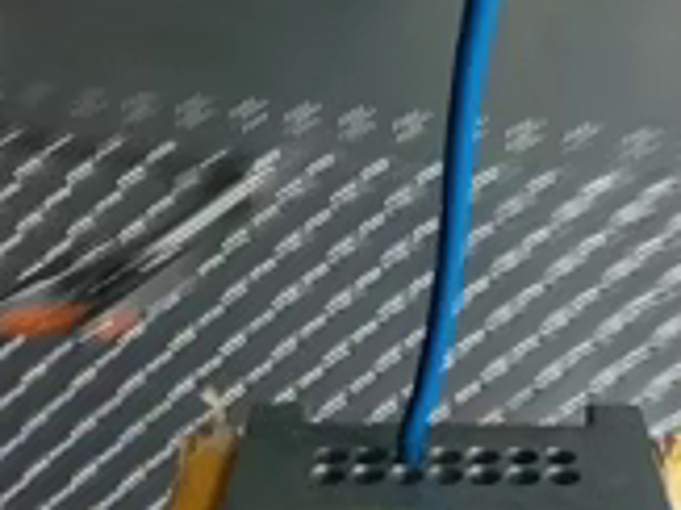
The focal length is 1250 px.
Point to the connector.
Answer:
[449, 499]

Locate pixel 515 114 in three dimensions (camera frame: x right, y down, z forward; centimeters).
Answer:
(6.1, -4.9, 43.4)

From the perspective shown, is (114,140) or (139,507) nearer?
(114,140)

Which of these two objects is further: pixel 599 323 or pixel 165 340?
pixel 165 340

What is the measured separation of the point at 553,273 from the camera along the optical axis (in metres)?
0.446

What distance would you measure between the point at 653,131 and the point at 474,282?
0.083 metres

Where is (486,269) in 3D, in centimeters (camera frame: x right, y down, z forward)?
(5.3, 0.5, 45.1)

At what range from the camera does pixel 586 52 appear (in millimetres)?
424

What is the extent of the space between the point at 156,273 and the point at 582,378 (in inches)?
7.17

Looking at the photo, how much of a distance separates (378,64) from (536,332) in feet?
0.366

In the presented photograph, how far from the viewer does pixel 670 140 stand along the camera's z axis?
425mm

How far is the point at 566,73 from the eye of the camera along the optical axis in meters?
0.427

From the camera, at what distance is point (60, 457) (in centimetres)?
50.9

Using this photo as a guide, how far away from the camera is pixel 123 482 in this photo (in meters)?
0.506

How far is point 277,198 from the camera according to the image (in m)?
0.462

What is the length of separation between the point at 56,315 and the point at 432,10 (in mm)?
185

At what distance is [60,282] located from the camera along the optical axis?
33.6cm

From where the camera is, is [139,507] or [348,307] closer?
[348,307]
